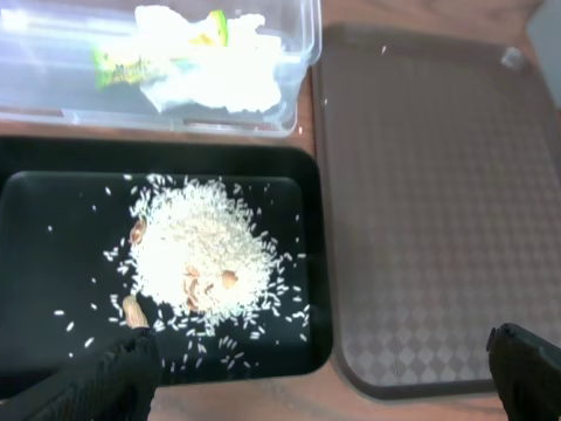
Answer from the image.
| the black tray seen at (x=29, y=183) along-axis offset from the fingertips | 221mm |
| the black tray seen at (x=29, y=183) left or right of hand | left |
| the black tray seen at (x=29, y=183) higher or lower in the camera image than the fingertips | higher |
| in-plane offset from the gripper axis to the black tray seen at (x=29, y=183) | 245mm left / 45mm down |
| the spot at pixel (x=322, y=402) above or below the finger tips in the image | below |
